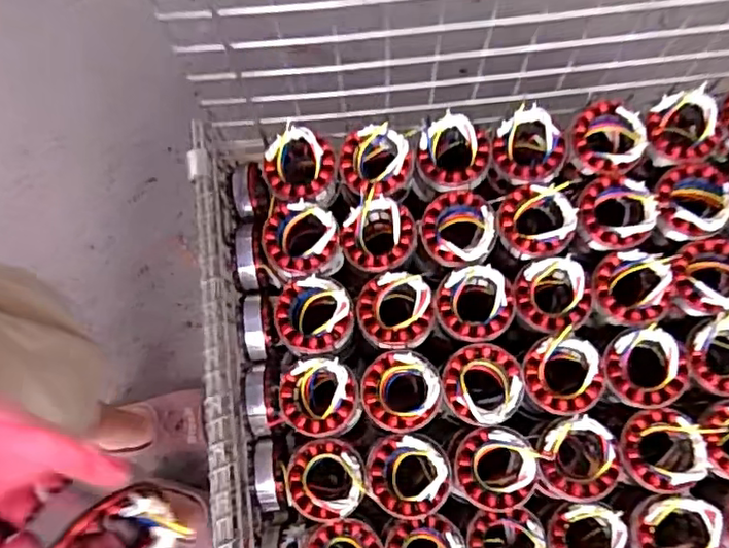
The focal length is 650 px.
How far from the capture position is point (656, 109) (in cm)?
76.2

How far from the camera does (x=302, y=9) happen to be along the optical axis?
1.817 ft

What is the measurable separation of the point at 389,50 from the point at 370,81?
51mm

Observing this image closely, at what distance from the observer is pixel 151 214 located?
1.222 m

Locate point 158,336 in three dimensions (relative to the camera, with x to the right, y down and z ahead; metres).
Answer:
(-0.370, 0.112, 1.172)

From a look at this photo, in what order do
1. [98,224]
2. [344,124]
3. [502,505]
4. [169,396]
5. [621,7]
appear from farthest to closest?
1. [98,224]
2. [169,396]
3. [344,124]
4. [502,505]
5. [621,7]

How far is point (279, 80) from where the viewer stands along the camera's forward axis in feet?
2.167

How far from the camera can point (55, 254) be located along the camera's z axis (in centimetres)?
121.7

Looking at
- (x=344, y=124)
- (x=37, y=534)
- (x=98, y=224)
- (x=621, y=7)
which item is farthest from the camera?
(x=98, y=224)

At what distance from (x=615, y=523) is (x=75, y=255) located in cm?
100.3

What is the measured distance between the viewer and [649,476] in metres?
0.686

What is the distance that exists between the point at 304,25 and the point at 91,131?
0.843m

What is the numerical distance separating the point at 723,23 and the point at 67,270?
1.091 metres

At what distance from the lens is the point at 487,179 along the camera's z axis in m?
0.783

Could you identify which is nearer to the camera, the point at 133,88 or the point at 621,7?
the point at 621,7

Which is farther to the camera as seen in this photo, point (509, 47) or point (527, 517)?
point (527, 517)

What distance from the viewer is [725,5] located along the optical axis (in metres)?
0.617

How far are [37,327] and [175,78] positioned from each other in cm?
65.6

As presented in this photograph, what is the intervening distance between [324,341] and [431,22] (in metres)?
0.341

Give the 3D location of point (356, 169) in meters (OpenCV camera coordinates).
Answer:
(-0.009, -0.123, 0.769)

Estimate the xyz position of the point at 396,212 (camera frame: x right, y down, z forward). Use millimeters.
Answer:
(37, -70, 746)

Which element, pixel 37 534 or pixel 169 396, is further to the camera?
pixel 169 396

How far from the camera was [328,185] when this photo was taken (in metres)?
0.756
